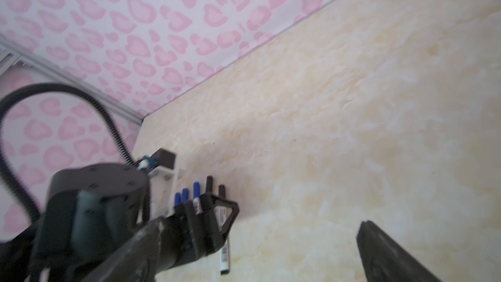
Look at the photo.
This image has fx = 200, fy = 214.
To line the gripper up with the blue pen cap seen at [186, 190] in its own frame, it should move 0.158 metres left and 0.256 metres down.
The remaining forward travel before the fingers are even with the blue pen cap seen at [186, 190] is 0.281 metres.
